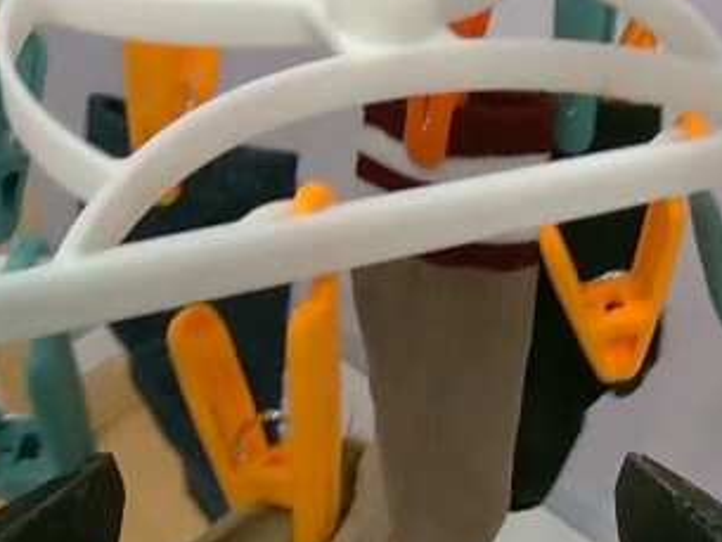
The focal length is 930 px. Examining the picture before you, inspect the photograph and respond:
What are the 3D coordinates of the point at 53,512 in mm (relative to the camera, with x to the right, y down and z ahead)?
(-40, 31, 119)

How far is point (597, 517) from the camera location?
0.677m

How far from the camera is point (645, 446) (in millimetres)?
626

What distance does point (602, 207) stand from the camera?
0.168 m

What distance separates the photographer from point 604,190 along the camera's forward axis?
0.166 metres

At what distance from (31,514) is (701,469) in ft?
1.854

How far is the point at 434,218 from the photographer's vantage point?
15.2cm

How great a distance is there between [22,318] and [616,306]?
0.138m

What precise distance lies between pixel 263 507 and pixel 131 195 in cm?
6.0

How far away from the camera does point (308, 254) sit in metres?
0.143

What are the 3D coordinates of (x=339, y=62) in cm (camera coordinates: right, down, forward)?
(-0.4, -4.0, 18.5)

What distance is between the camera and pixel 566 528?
66.5 cm

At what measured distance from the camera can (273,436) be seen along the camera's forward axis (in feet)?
0.547

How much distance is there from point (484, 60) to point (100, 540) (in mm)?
119

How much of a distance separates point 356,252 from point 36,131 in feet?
0.199

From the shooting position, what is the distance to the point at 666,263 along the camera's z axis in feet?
0.698

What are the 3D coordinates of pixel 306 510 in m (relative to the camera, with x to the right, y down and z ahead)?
(-0.010, 0.042, 0.162)
